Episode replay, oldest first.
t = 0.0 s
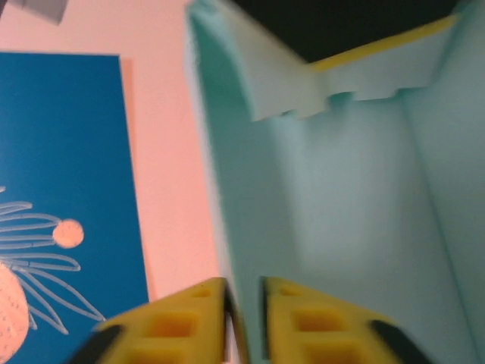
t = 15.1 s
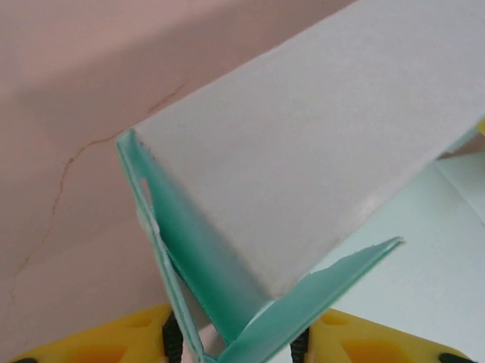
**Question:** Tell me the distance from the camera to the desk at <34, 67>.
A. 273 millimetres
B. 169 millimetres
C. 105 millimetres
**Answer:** B. 169 millimetres

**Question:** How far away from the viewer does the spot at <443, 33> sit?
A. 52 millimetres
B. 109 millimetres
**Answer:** B. 109 millimetres

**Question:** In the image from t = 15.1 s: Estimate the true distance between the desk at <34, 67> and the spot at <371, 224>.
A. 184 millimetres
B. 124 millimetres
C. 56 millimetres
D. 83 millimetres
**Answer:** A. 184 millimetres

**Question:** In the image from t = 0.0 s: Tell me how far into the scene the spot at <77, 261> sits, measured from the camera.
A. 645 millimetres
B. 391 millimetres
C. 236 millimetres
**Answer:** B. 391 millimetres

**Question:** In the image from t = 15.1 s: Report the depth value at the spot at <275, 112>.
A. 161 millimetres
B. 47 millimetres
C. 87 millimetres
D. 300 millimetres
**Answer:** C. 87 millimetres

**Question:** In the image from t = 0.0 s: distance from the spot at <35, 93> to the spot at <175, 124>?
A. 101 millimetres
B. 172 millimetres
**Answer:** B. 172 millimetres

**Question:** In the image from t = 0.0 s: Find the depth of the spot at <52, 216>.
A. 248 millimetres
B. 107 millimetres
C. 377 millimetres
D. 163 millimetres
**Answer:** C. 377 millimetres

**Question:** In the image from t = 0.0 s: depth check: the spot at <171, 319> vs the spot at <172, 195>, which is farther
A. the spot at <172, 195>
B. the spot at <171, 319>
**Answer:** A. the spot at <172, 195>

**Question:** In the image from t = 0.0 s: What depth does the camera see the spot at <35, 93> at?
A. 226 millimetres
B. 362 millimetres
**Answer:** B. 362 millimetres

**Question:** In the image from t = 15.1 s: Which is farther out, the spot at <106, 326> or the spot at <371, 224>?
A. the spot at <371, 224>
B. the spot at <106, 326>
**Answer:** A. the spot at <371, 224>

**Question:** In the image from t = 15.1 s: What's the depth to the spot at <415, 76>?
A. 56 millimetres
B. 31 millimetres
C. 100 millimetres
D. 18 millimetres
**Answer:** C. 100 millimetres

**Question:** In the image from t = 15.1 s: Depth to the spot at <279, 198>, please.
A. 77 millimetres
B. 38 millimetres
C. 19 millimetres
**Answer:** A. 77 millimetres

